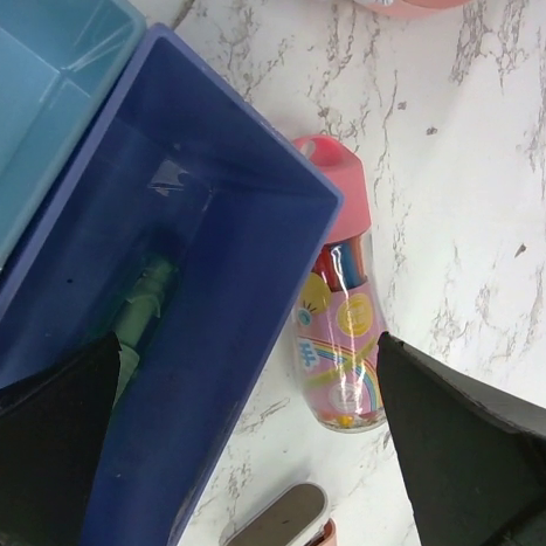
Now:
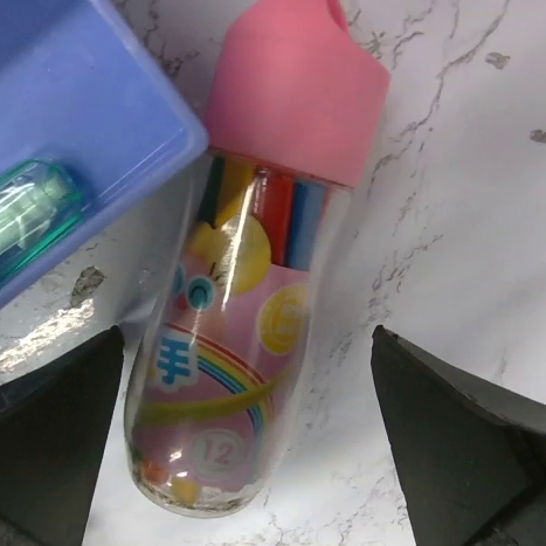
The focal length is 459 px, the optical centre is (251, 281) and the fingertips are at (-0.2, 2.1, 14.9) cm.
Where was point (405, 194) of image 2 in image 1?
[390, 193]
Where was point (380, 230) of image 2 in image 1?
[387, 218]
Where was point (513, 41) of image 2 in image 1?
[404, 92]
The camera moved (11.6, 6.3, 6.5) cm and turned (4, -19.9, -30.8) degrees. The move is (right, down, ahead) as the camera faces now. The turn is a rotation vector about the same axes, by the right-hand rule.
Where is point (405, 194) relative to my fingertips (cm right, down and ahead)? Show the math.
In image 1: (390, 193)
Lens distortion: small
Without the rotation = (390, 193) rotated by (-4, 19.9, 30.8) degrees = (608, 358)
Shift in x = 608 - 405 = 203 px
Pixels from centre = 608 - 251 = 357 px
Depth = (focal length * move right - pixels from centre * move ahead) / shift = (459 * 11.6 - 357 * 6.5) / 203 = (5324.4 - 2320.5) / 203 = 3003.9 / 203 = 14.8 cm
Right of the camera = (x - centre x) * depth / focal length = (405 - 251) * 14.8 / 459 = 5.0 cm
Down from the camera = (y - centre y) * depth / focal length = (194 - 281) * 14.8 / 459 = -2.8 cm
From the fingertips = (right, down, depth) - fingertips = (5.0, -2.8, 14.8) - (-0.2, 2.1, 14.9) = (5.2, -4.9, -0.1) cm
Between the fingers? no
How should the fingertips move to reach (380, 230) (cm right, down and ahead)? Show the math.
In image 1: (387, 218)
Lens distortion: small
Without the rotation = (387, 218) rotated by (-4, 19.9, 30.8) degrees = (589, 381)
Shift in x = 589 - 380 = 209 px
Pixels from centre = 589 - 251 = 338 px
Depth = (focal length * move right - pixels from centre * move ahead) / shift = (459 * 11.6 - 338 * 6.5) / 209 = (5324.4 - 2197) / 209 = 3127.4 / 209 = 15.0 cm
Right of the camera = (x - centre x) * depth / focal length = (380 - 251) * 15.0 / 459 = 4.2 cm
Down from the camera = (y - centre y) * depth / focal length = (230 - 281) * 15.0 / 459 = -1.7 cm
From the fingertips = (right, down, depth) - fingertips = (4.2, -1.7, 15.0) - (-0.2, 2.1, 14.9) = (4.4, -3.8, 0.1) cm
Between the fingers? no
